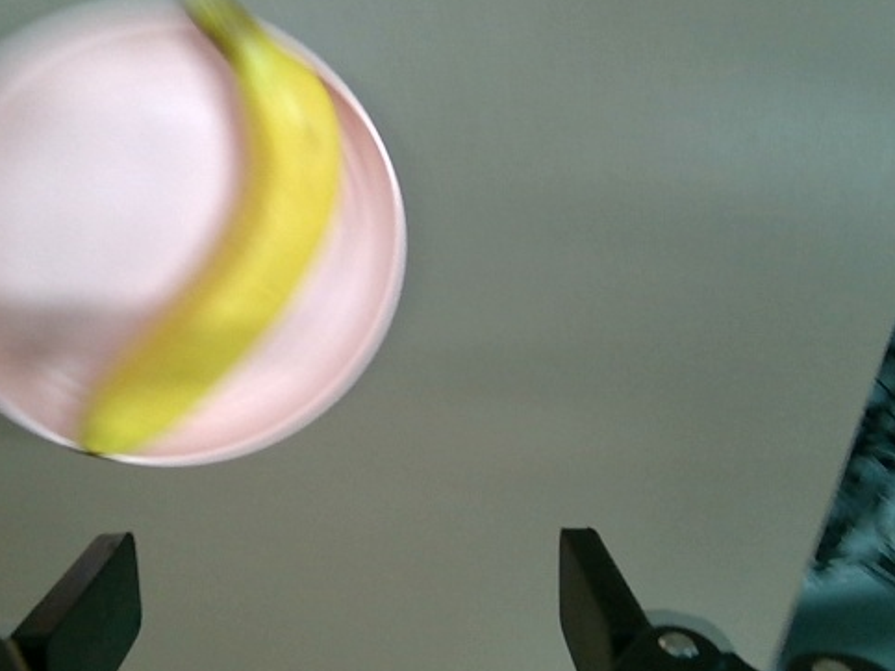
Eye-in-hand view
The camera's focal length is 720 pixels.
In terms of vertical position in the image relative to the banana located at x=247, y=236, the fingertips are further down.
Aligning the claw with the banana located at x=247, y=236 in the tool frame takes 0.052 metres left and 0.064 metres up.
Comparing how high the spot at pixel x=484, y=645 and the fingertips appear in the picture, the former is lower.
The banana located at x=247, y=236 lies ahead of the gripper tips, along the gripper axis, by 0.155 metres.
